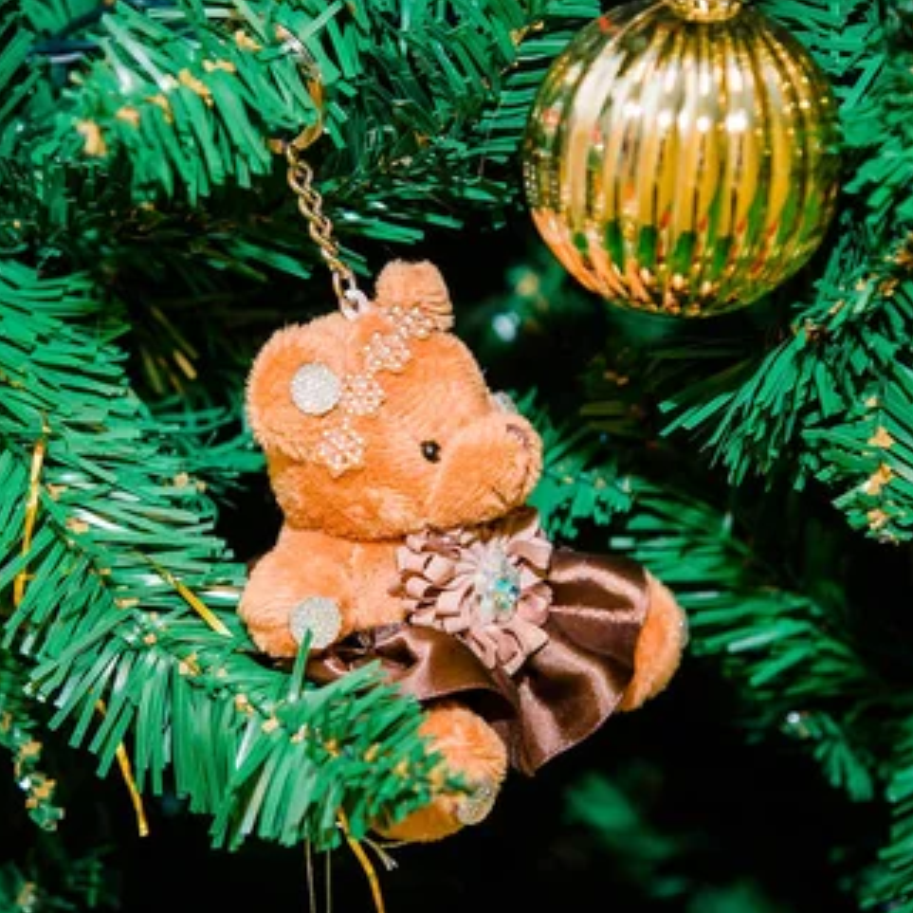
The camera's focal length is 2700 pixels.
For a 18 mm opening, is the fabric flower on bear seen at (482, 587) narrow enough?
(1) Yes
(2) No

(2) No

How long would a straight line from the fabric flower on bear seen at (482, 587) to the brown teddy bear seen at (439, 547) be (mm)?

11 mm

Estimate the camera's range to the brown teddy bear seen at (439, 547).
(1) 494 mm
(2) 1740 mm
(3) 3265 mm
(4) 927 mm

(1) 494 mm

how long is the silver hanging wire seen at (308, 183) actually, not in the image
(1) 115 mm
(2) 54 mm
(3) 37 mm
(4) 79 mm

(2) 54 mm

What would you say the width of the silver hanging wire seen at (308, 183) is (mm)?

5 mm

